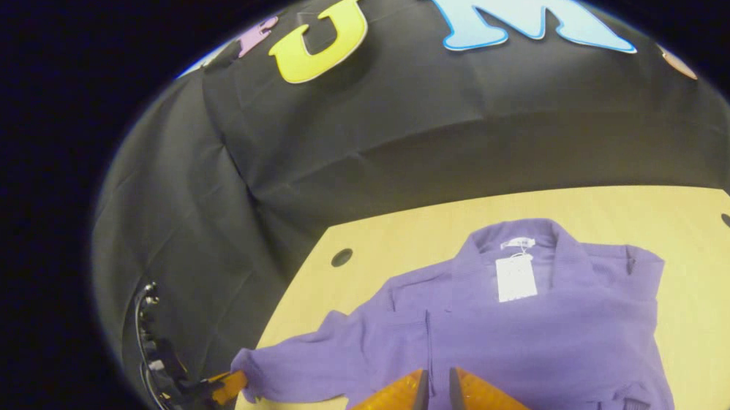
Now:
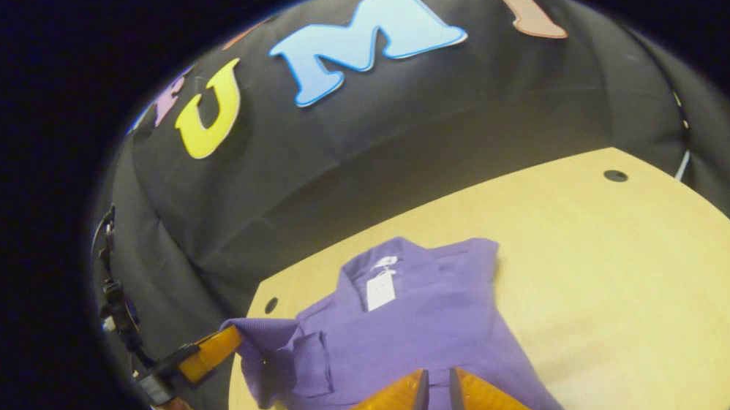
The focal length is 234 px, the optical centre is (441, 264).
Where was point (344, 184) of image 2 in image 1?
[479, 142]
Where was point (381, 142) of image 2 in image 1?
[538, 109]
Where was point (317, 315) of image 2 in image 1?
[418, 286]
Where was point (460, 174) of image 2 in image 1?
[602, 169]
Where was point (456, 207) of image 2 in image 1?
[594, 202]
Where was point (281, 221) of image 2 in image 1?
[382, 165]
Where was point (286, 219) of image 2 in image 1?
[390, 164]
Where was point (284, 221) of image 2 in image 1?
[387, 166]
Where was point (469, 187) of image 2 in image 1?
[604, 185]
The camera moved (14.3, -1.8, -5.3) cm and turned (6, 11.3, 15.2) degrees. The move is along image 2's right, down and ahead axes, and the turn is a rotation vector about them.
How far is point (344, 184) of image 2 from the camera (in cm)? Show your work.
Same point in image 1: (479, 142)
Lens distortion: too large to triangulate
Estimated depth ≈ 45.7 cm
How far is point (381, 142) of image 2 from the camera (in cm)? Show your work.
Same point in image 1: (538, 109)
Lens distortion: too large to triangulate
Estimated depth ≈ 39.7 cm
